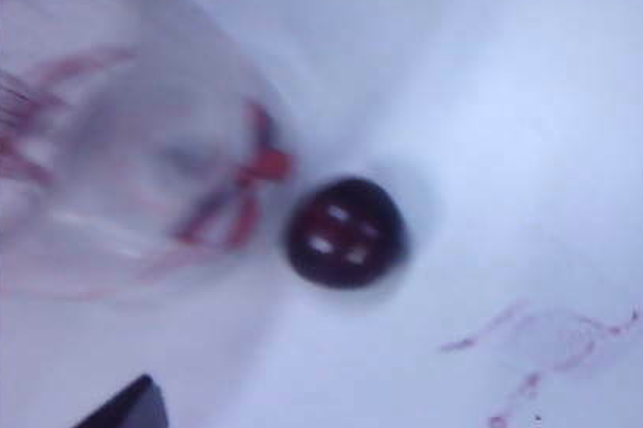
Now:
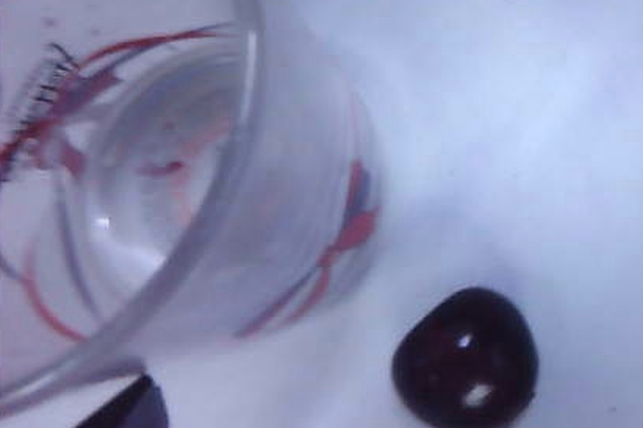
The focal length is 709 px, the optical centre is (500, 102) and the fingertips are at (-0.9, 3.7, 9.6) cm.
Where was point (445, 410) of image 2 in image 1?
[329, 269]
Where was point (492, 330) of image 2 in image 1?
[365, 208]
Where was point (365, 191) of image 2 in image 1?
[272, 132]
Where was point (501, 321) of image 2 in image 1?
[370, 199]
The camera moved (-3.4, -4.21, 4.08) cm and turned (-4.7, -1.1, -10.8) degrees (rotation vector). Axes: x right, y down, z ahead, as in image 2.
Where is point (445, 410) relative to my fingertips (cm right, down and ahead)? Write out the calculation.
Same point in image 1: (329, 269)
Lens distortion: small
With the camera's turn undone = (329, 269) rotated by (4.7, 1.1, 10.8) degrees = (323, 175)
Disparity in y = 175 - 410 = -235 px
Pixels from centre = 175 - 102 = 73 px
Depth = (focal length × move down - pixels from centre × move ahead) / disparity = (709 × (-4.21) - 73 × 4.08) / (-235) = (-2984.89 - 297.84) / (-235) = -3282.73 / (-235) = 14.0 cm
Right of the camera = (x - centre x) × depth / focal length = (445 - 500) × 14.0 / 709 = -1.1 cm
Down from the camera = (y - centre y) × depth / focal length = (410 - 102) × 14.0 / 709 = 6.1 cm
From the fingertips = (right, down, depth) - fingertips = (-1.1, 6.1, 14.0) - (-0.9, 3.7, 9.6) = (-0.2, 2.4, 4.4) cm
Would the fingertips close on that exact spot? no
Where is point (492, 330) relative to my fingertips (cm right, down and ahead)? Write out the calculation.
Same point in image 1: (365, 208)
Lens distortion: small
With the camera's turn undone = (365, 208) rotated by (4.7, 1.1, 10.8) degrees = (368, 124)
Disparity in y = 124 - 330 = -206 px
Pixels from centre = 124 - 102 = 22 px
Depth = (focal length × move down - pixels from centre × move ahead) / disparity = (709 × (-4.21) - 22 × 4.08) / (-206) = (-2984.89 - 89.76) / (-206) = -3074.65 / (-206) = 14.9 cm
Right of the camera = (x - centre x) × depth / focal length = (492 - 500) × 14.9 / 709 = -0.2 cm
Down from the camera = (y - centre y) × depth / focal length = (330 - 102) × 14.9 / 709 = 4.8 cm
From the fingertips = (right, down, depth) - fingertips = (-0.2, 4.8, 14.9) - (-0.9, 3.7, 9.6) = (0.7, 1.1, 5.3) cm
Would the fingertips close on that exact spot? no
